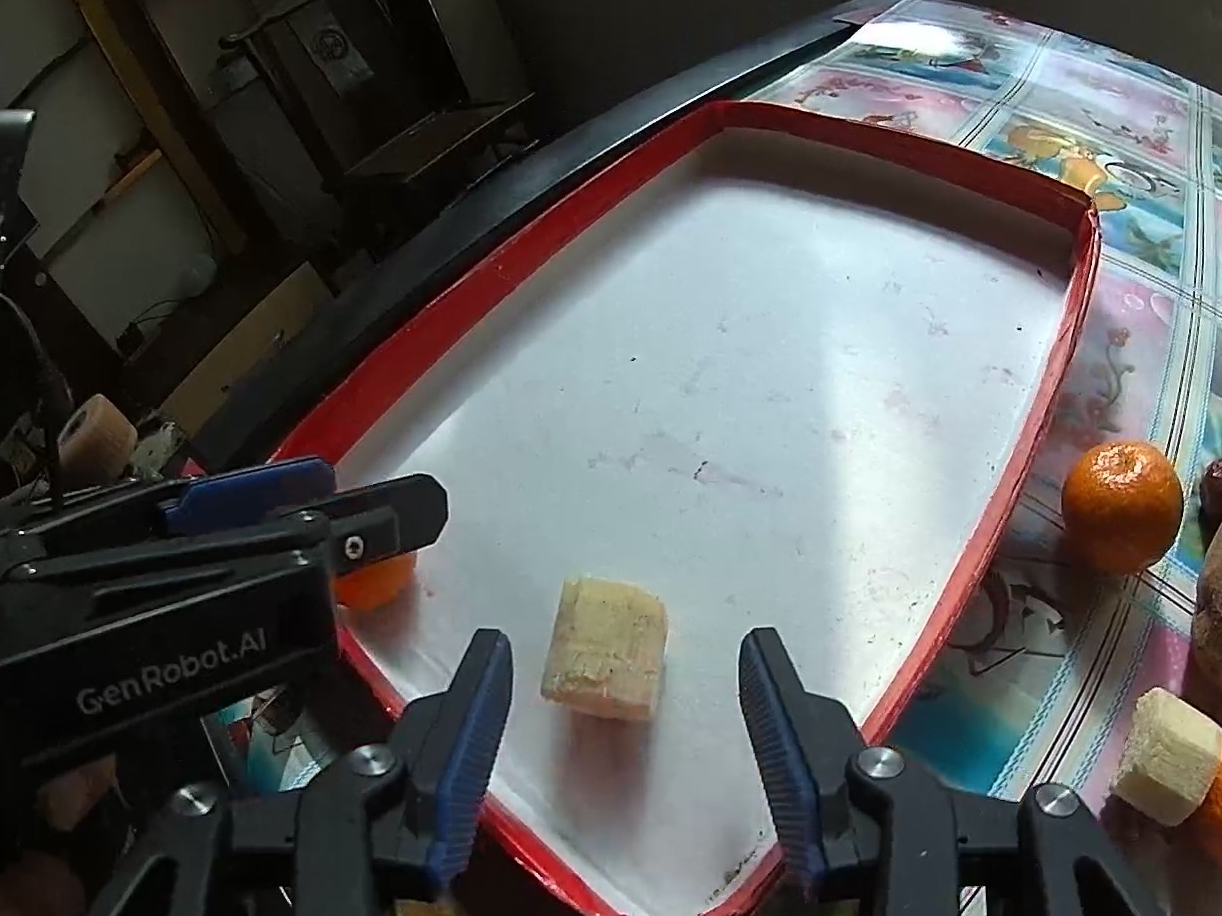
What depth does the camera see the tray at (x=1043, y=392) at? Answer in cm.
13.8 cm.
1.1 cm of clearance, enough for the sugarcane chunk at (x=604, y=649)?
No.
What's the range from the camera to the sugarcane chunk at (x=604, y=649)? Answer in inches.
5.0 in.
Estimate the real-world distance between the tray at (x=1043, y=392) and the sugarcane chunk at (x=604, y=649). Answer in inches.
5.3 in.
